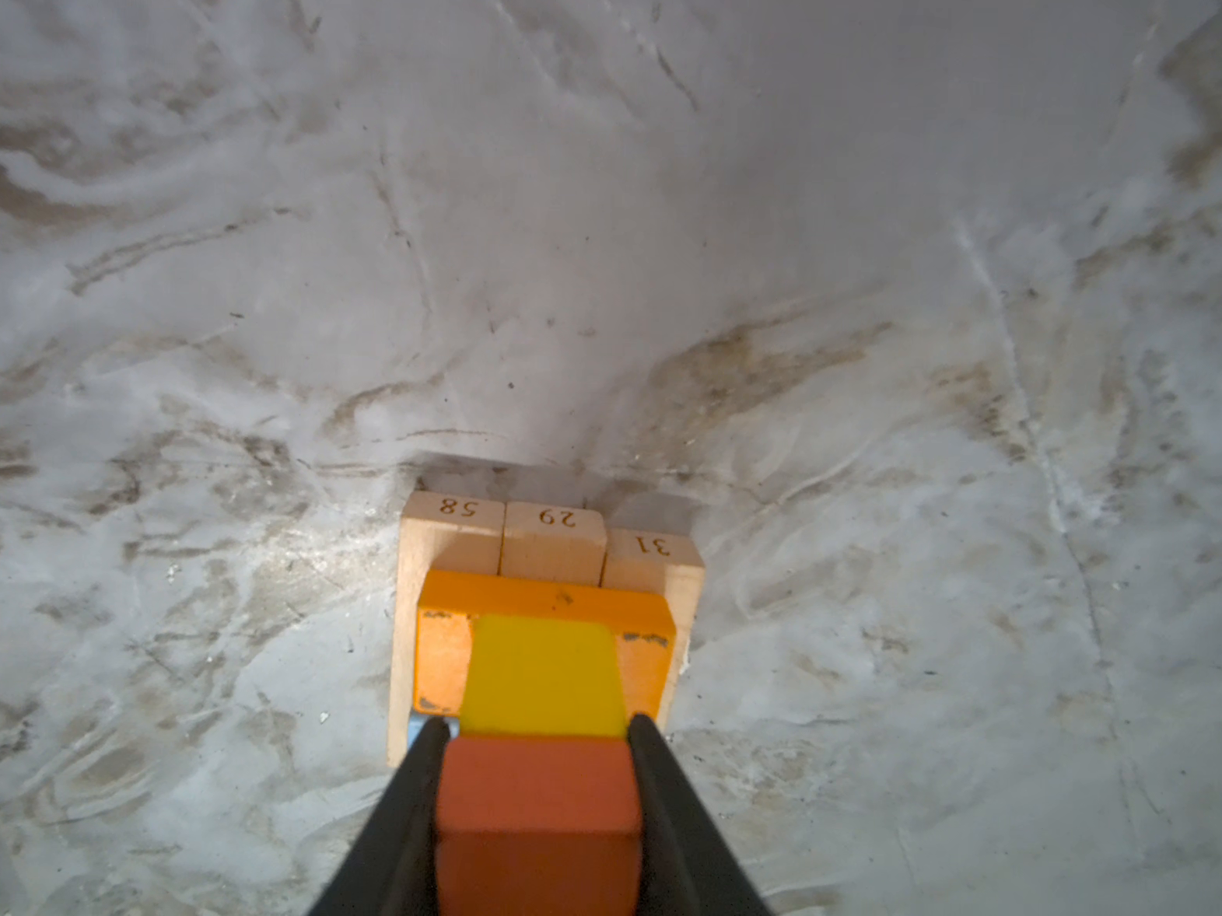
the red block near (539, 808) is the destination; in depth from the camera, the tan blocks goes closer
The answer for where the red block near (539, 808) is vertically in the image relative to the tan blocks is down.
